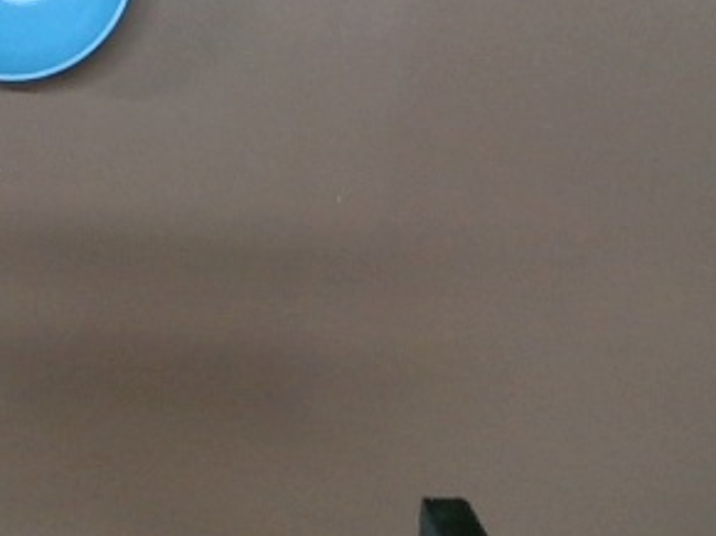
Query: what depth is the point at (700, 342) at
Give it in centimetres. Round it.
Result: 65cm
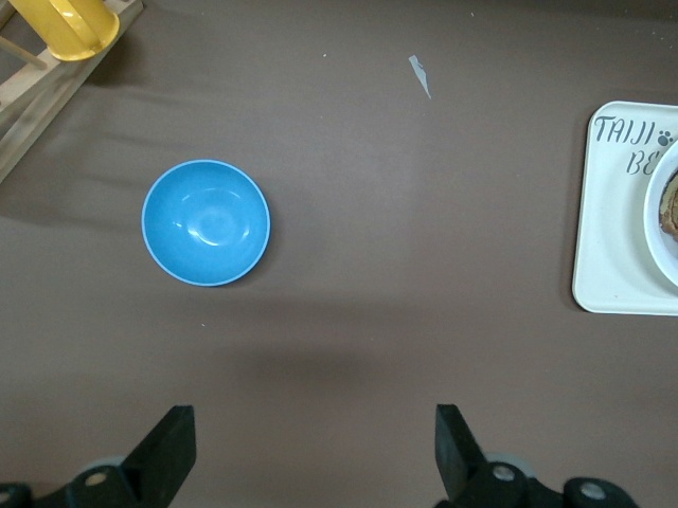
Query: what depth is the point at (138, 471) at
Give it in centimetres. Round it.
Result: 11cm
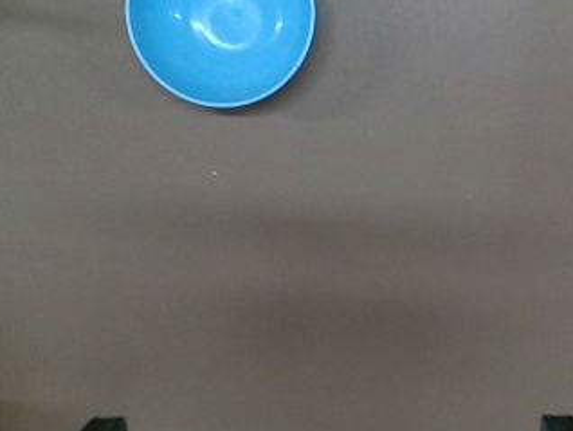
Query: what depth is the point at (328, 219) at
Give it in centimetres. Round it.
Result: 57cm
